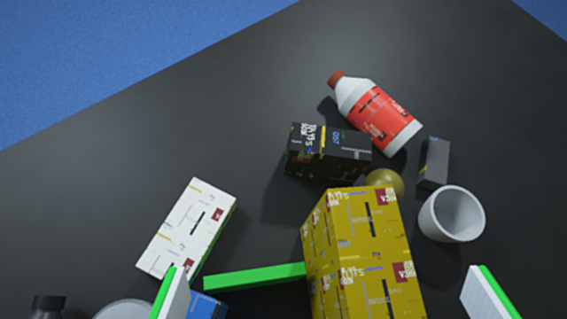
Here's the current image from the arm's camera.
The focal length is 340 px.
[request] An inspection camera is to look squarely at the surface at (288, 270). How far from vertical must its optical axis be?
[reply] ~0°
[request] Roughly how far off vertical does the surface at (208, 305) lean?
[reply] ~90°
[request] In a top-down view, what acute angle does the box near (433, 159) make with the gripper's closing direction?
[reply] ~73°
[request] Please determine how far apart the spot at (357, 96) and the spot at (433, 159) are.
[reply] ~15.1 cm
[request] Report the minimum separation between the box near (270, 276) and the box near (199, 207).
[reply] ~1.8 cm
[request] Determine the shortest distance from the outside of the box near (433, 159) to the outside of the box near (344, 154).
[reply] ~9.8 cm
